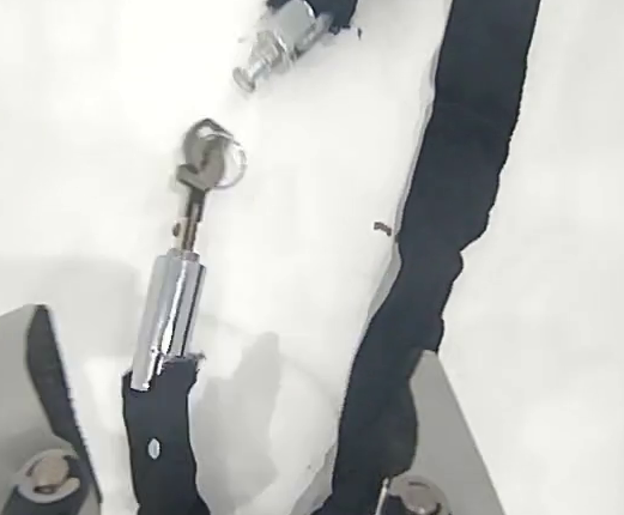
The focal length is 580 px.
So how far away from us is the surface at (234, 167) in this picture? Tell me briefly. -> It's 8.8 in away.
Where in the image can you see the key? (Use 'none' if it's out of view.) -> (205, 158)
